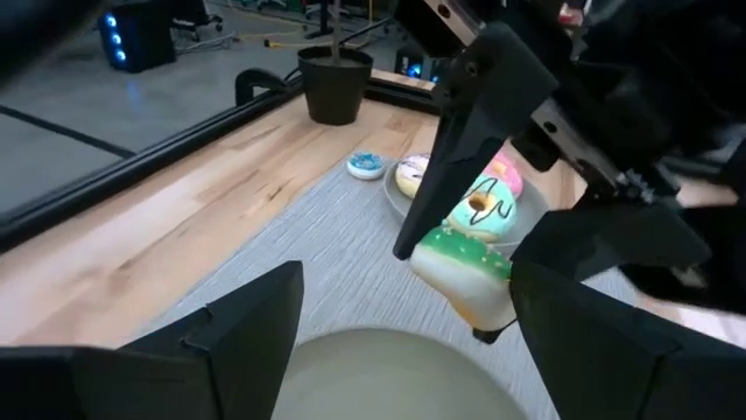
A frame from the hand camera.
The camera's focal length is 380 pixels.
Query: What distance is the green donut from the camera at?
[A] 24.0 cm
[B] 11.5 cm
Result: B
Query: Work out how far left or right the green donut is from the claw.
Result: Right 1.8 cm
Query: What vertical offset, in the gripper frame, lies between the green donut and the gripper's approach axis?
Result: Up 0.3 cm
